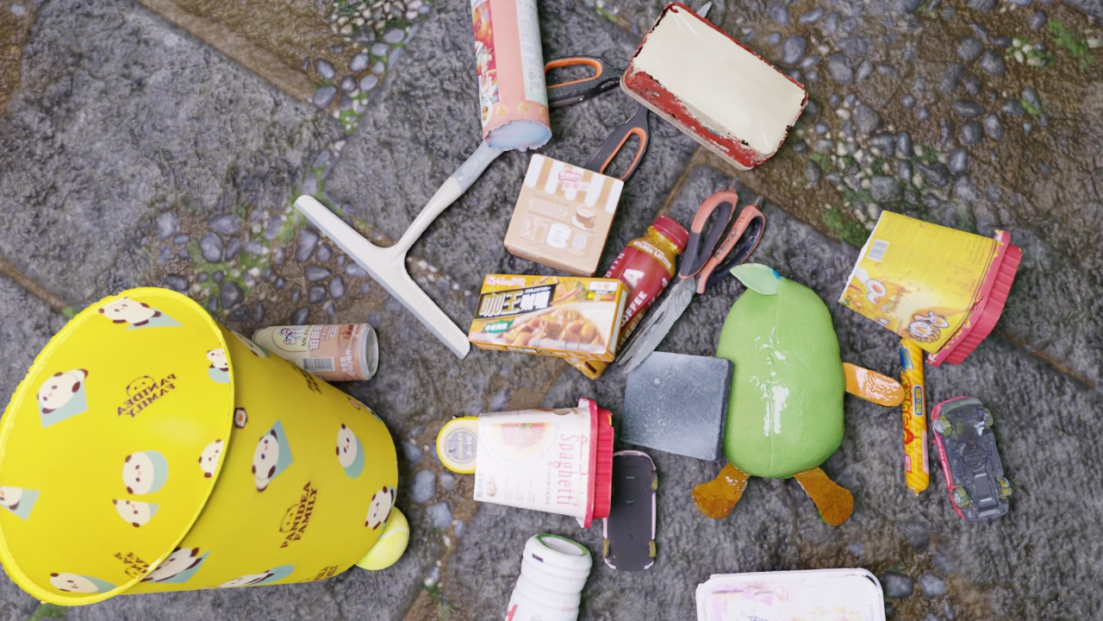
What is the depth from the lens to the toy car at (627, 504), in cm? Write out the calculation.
Opposite edges: (631, 450), (628, 570)
Actual span parallel to the image plane ≈ 12.0 cm
Span in the image = sqrt((631 - 628)^2 + (570 - 450)^2) = 120 px
Focal length ≈ 790 px
Depth = focal length * actual span / span in the image = 790 * 12.0 / 120 = 79.0 cm
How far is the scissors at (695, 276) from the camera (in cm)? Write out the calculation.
Opposite edges: (727, 190), (627, 374)
Actual span parallel to the image plane ≈ 20.5 cm
Span in the image = sqrt((727 - 627)^2 + (374 - 190)^2) = 209 px
Depth = focal length * actual span / span in the image = 790 * 20.5 / 209 = 77.5 cm
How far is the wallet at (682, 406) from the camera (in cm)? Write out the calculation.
Opposite edges: (623, 398), (726, 412)
Actual span parallel to the image plane ≈ 10.1 cm
Span in the image = sqrt((726 - 623)^2 + (412 - 398)^2) = 104 px
Depth = focal length * actual span / span in the image = 790 * 10.1 / 104 = 76.7 cm
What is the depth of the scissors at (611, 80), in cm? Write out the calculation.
Opposite edges: (706, 3), (624, 180)
Actual span parallel to the image plane ≈ 20.4 cm
Span in the image = sqrt((706 - 624)^2 + (180 - 3)^2) = 195 px
Depth = focal length * actual span / span in the image = 790 * 20.4 / 195 = 82.6 cm
